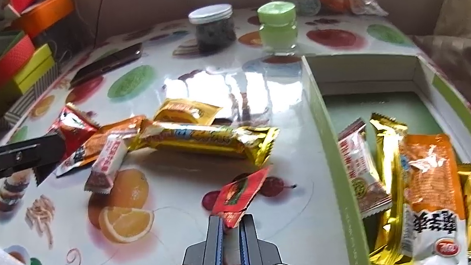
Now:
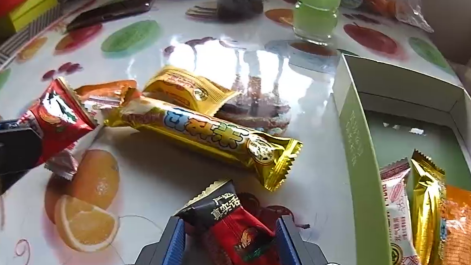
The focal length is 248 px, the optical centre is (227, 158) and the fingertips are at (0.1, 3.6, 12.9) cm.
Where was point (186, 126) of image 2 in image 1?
[191, 135]
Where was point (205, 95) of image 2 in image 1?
[202, 113]
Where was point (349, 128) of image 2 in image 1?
[315, 111]
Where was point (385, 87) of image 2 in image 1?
[345, 73]
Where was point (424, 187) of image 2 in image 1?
[382, 137]
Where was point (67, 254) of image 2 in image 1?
[114, 248]
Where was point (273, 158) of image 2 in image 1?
[258, 143]
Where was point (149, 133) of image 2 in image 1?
[164, 148]
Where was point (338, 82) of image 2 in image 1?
[305, 79]
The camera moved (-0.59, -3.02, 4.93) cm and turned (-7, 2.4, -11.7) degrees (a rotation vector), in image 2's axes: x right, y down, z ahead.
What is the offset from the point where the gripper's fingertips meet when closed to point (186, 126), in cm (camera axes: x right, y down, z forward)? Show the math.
In image 1: (191, 135)
Lens distortion: small
With the camera's turn undone = (191, 135) rotated by (7, -2.4, 11.7) degrees = (188, 96)
Disparity in y = 96 - 126 = -30 px
Pixels from centre = 96 - 158 = -62 px
Depth = (focal length * move down - pixels from centre * move ahead) / disparity = (248 * (-3.02) - (-62) * 4.93) / (-30) = (-748.96 - (-305.66)) / (-30) = -443.3 / (-30) = 14.8 cm
Right of the camera = (x - centre x) * depth / focal length = (186 - 227) * 14.8 / 248 = -2.4 cm
Down from the camera = (y - centre y) * depth / focal length = (126 - 158) * 14.8 / 248 = -1.9 cm
From the fingertips = (right, down, depth) - fingertips = (-2.4, -1.9, 14.8) - (0.1, 3.6, 12.9) = (-2.5, -5.5, 1.9) cm
Between the fingers? no
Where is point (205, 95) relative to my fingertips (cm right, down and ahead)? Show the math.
In image 1: (202, 113)
Lens distortion: small
With the camera's turn undone = (202, 113) rotated by (7, -2.4, 11.7) degrees = (204, 75)
Disparity in y = 75 - 95 = -20 px
Pixels from centre = 75 - 158 = -83 px
Depth = (focal length * move down - pixels from centre * move ahead) / disparity = (248 * (-3.02) - (-83) * 4.93) / (-20) = (-748.96 - (-409.19)) / (-20) = -339.77 / (-20) = 17.0 cm
Right of the camera = (x - centre x) * depth / focal length = (205 - 227) * 17.0 / 248 = -1.5 cm
Down from the camera = (y - centre y) * depth / focal length = (95 - 158) * 17.0 / 248 = -4.3 cm
From the fingertips = (right, down, depth) - fingertips = (-1.5, -4.3, 17.0) - (0.1, 3.6, 12.9) = (-1.6, -7.9, 4.1) cm
Between the fingers? no
